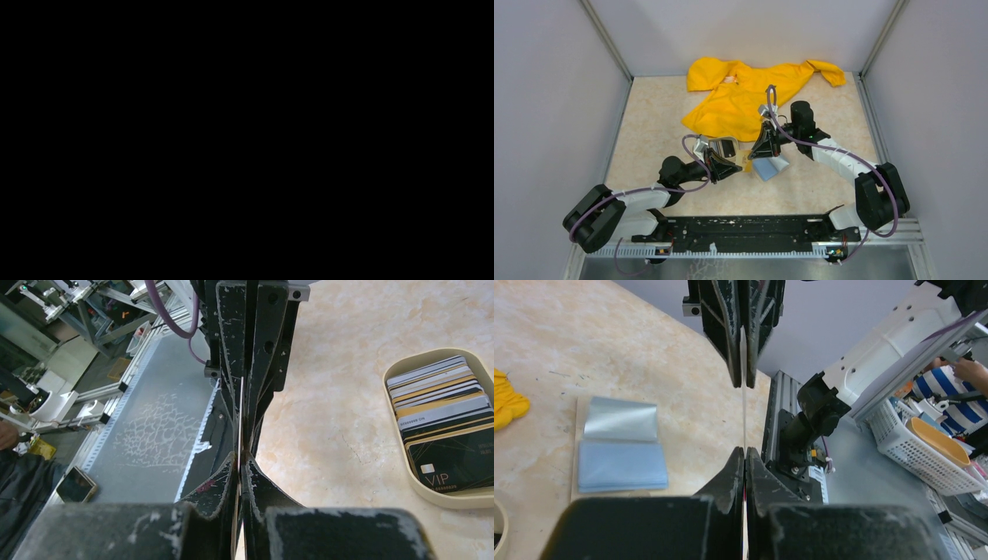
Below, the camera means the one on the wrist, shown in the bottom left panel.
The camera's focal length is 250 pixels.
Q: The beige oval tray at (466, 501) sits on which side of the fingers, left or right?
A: right
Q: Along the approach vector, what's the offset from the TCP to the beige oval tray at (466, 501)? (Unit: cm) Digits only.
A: 1.0
